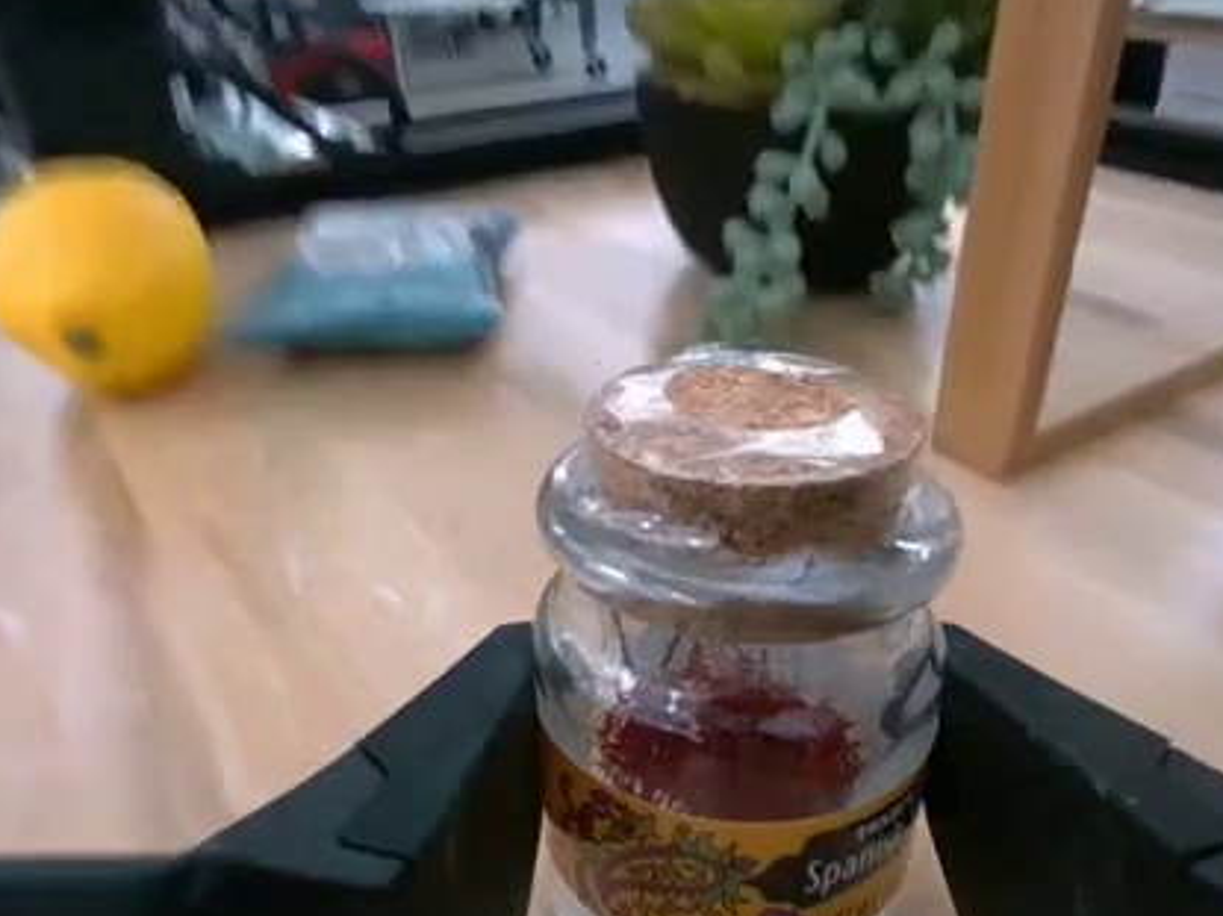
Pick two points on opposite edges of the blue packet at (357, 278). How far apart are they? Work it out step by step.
True size ≈ 6.2 cm
Endpoints: (272, 278), (502, 278)
Size in pixels = 502 − 272 = 230 px
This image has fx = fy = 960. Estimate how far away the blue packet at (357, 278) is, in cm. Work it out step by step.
Depth = focal length × true size / size in pixels = 960 × 6.2 / 230 = 25.9 cm
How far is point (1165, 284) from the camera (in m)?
0.297
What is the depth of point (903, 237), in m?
0.259
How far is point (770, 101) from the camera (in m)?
0.250
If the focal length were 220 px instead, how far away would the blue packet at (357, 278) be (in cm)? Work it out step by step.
Depth = focal length × true size / size in pixels = 220 × 6.2 / 230 = 5.9 cm
